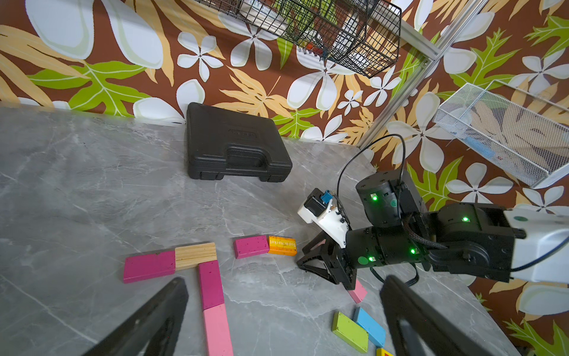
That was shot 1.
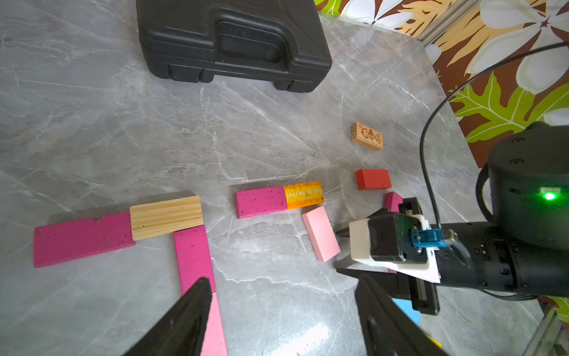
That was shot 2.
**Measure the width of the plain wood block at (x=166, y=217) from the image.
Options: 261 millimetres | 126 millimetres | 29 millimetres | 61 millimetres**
29 millimetres

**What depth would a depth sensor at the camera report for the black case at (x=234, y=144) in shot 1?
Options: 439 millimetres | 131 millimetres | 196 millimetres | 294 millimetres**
439 millimetres

